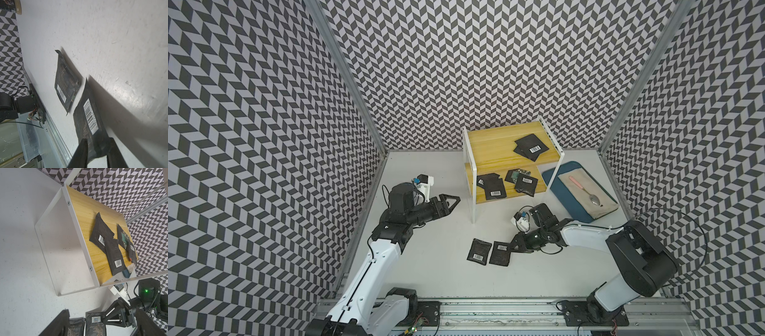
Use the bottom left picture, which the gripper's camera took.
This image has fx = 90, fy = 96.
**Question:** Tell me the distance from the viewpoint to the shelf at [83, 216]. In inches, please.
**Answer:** Roughly 8.3 inches from the viewpoint.

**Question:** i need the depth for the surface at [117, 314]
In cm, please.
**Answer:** Roughly 28.9 centimetres from the viewpoint.

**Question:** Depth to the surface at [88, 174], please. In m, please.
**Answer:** The surface at [88, 174] sits about 0.456 metres away.

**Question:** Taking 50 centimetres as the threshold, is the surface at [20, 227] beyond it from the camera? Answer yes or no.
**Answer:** No

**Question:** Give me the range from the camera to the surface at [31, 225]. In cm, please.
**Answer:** About 31.3 centimetres from the camera.

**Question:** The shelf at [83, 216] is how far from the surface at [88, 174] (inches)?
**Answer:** Straight line: 14.2 inches.

